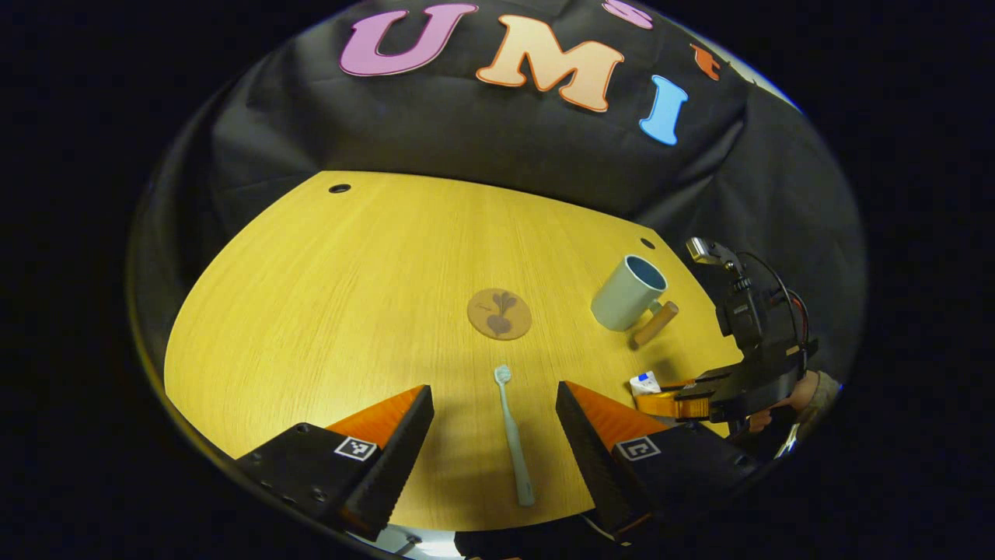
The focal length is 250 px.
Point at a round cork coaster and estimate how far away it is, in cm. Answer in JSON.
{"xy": [499, 313], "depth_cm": 30.0}
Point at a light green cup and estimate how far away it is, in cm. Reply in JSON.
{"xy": [626, 296], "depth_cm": 28.8}
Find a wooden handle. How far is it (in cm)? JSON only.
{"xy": [668, 312], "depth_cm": 24.1}
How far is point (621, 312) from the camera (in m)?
0.304
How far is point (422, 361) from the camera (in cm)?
22.4
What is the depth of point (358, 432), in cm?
7.8
